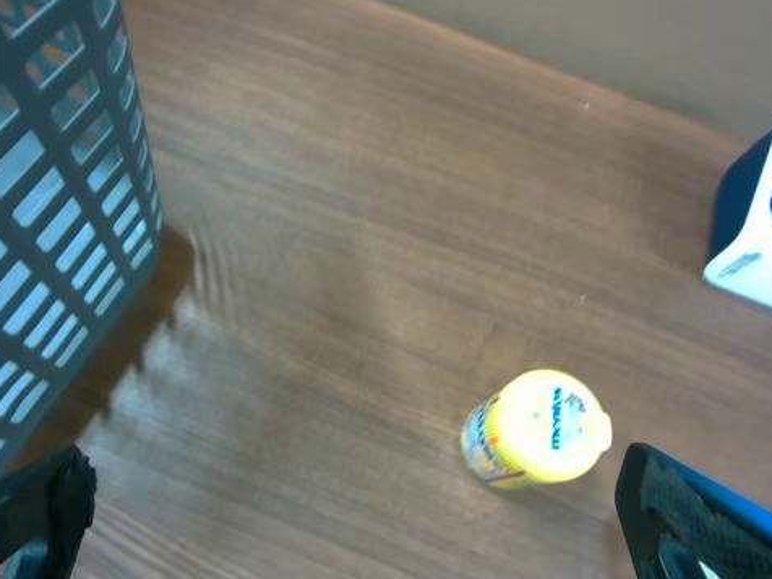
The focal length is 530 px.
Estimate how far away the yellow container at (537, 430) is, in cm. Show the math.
Actual size ≈ 5.3 cm
Edge pixels: (501, 390), (566, 478)
Apparent size = √((566 - 501)² + (478 - 390)²) = 109 px
Distance from the camera = focal length · actual size / apparent size = 530 · 5.3 / 109 = 25.8 cm
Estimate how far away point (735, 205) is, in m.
0.407
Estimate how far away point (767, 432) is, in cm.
37.6
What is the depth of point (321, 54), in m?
0.496
